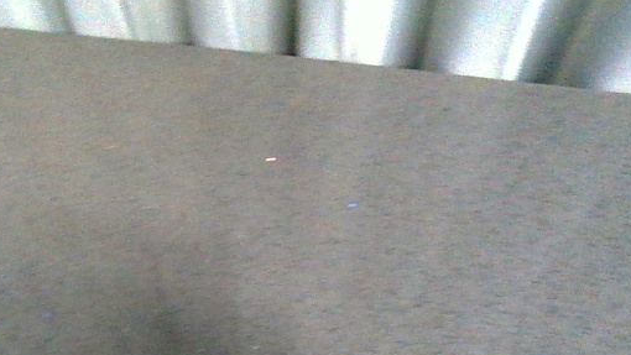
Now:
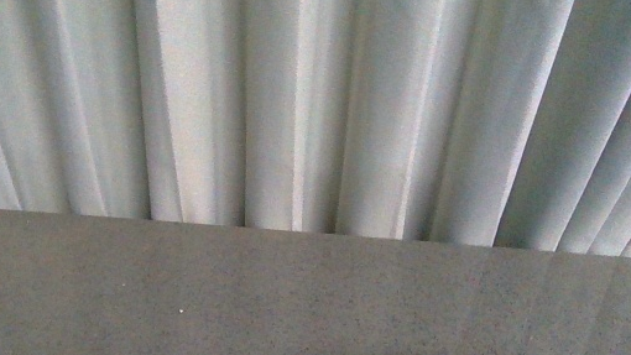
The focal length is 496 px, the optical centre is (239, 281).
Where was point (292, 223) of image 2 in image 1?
[506, 68]
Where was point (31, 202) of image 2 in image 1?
[141, 24]
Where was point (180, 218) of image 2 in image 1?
[339, 55]
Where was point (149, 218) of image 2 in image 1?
[293, 53]
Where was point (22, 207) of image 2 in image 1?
[131, 32]
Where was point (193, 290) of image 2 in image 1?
[366, 172]
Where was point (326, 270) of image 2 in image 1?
[556, 148]
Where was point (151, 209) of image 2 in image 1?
[298, 41]
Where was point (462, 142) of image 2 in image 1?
out of view
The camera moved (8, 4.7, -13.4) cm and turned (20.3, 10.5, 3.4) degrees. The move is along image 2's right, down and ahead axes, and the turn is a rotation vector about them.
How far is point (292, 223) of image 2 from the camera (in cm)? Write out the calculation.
Match in image 1: (506, 68)
Lens distortion: small
With the camera's turn undone = (506, 68) rotated by (-20.3, -10.5, -3.4) degrees = (376, 253)
Shift in x = 376 - 292 = 84 px
Pixels from centre = 376 - 239 = 137 px
Depth = (focal length * move right - pixels from centre * move ahead) / shift = (496 * 8 - 137 * (-13.4)) / 84 = (3968 - (-1835.8)) / 84 = 5803.8 / 84 = 69.1 cm
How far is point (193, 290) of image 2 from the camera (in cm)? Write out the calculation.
Match in image 1: (366, 172)
Lens distortion: small
With the camera's turn undone = (366, 172) rotated by (-20.3, -10.5, -3.4) degrees = (269, 346)
Shift in x = 269 - 193 = 76 px
Pixels from centre = 269 - 239 = 30 px
Depth = (focal length * move right - pixels from centre * move ahead) / shift = (496 * 8 - 30 * (-13.4)) / 76 = (3968 - (-402)) / 76 = 4370 / 76 = 57.5 cm
